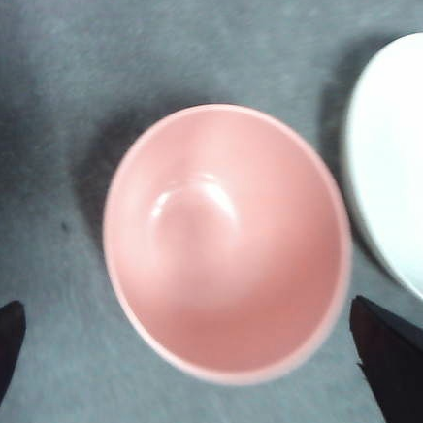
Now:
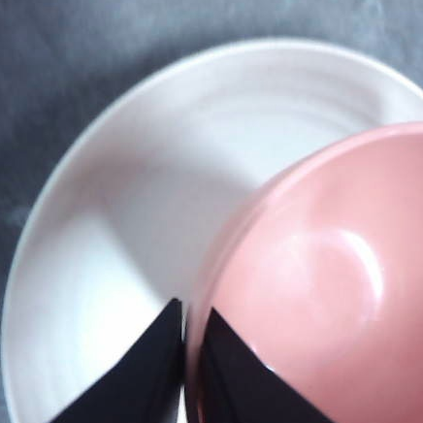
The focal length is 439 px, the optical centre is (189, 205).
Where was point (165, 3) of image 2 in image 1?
[408, 14]
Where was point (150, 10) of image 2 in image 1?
[402, 14]
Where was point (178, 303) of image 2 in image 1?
on the gripper
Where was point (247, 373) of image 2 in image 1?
on the gripper
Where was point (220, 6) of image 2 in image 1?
out of view
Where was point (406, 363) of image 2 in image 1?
out of view
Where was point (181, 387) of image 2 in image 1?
on the gripper
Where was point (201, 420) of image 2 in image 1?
on the gripper
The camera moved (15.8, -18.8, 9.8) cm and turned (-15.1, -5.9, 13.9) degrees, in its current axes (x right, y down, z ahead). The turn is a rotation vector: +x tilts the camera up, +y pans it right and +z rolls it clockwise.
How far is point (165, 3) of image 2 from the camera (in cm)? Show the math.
Same point in image 1: (408, 14)
Lens distortion: small
With the camera's turn undone = (408, 14) rotated by (15.1, 5.9, -13.9) degrees = (435, -235)
Disparity in x = 435 - 165 = 270 px
Pixels from centre = 435 - 189 = 246 px
Depth = (focal length · move right - pixels from centre · move ahead) / disparity = (439 · 15.8 - 246 · 9.8) / 270 = (6936.2 - 2410.8) / 270 = 4525.4 / 270 = 16.8 cm
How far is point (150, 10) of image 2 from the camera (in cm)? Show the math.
Same point in image 1: (402, 14)
Lens distortion: small
With the camera's turn undone = (402, 14) rotated by (15.1, 5.9, -13.9) degrees = (427, -232)
Disparity in x = 427 - 150 = 277 px
Pixels from centre = 427 - 189 = 238 px
Depth = (focal length · move right - pixels from centre · move ahead) / disparity = (439 · 15.8 - 238 · 9.8) / 277 = (6936.2 - 2332.4) / 277 = 4603.8 / 277 = 16.6 cm
